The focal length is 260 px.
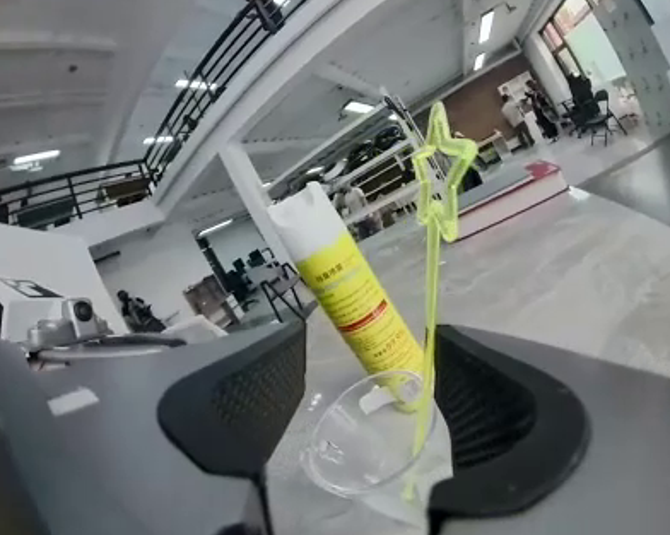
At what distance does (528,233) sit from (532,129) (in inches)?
263.17

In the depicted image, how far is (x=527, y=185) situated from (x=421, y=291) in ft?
1.011

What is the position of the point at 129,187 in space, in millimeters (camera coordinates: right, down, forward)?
(-4006, -1294, 4210)

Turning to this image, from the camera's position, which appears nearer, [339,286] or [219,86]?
[339,286]

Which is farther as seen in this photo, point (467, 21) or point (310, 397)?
point (467, 21)

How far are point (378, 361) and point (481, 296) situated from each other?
195 mm

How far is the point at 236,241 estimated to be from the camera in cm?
769.8

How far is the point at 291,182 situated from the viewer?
338.1 cm

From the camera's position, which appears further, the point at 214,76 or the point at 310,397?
the point at 214,76

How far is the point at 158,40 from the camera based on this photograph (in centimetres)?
304.1

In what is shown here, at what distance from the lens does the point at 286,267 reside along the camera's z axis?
3.402m

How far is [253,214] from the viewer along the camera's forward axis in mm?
3306

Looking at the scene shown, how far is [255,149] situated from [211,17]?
319.2cm

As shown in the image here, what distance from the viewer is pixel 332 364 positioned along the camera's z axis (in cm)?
41.6

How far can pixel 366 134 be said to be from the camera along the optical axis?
249.3cm

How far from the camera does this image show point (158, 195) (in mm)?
4188

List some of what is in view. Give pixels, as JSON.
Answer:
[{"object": "stick", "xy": [433, 281]}, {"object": "cup", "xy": [363, 435]}]

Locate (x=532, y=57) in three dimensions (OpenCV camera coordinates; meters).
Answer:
(4.543, -4.622, 3.582)
